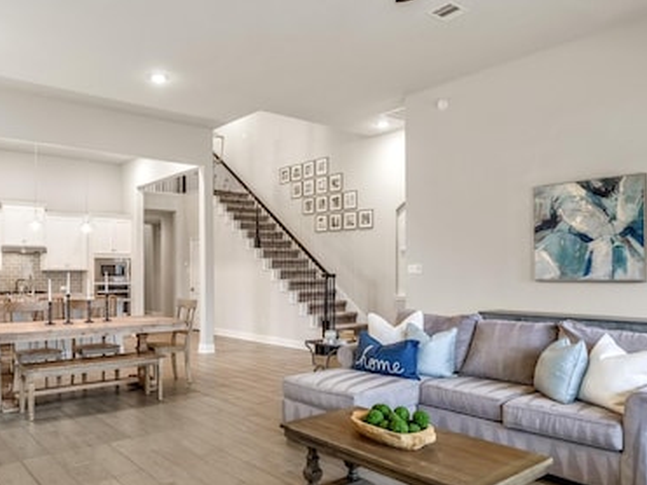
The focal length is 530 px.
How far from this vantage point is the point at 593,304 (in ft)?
17.3

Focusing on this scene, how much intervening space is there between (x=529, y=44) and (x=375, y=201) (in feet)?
11.3

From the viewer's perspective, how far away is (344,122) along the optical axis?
7883 mm

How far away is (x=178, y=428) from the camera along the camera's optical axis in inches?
160

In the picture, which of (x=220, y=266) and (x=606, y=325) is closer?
(x=606, y=325)

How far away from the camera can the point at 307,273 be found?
8.85m

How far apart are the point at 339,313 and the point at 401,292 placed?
108 centimetres

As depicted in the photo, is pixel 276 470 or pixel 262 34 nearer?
pixel 276 470

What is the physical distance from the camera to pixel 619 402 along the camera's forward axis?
319cm

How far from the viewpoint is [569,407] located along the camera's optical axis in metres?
3.29

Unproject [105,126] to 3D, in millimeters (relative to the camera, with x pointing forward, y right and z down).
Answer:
(6700, -2901, -1539)

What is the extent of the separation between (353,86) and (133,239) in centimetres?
574

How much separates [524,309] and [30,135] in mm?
5912

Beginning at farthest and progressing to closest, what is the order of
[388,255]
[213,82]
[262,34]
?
[388,255] > [213,82] > [262,34]

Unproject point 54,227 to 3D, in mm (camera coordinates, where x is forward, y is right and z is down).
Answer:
(8999, -4861, -268)

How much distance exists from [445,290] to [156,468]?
4.07 metres

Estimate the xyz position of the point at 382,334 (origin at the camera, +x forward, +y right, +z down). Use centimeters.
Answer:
(434, 45, 74)

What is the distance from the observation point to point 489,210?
604 centimetres

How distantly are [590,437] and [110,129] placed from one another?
6.20 m

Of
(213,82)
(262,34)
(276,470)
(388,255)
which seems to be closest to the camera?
(276,470)

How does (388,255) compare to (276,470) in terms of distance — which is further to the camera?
(388,255)

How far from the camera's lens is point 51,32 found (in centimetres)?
450

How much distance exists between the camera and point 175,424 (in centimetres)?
415
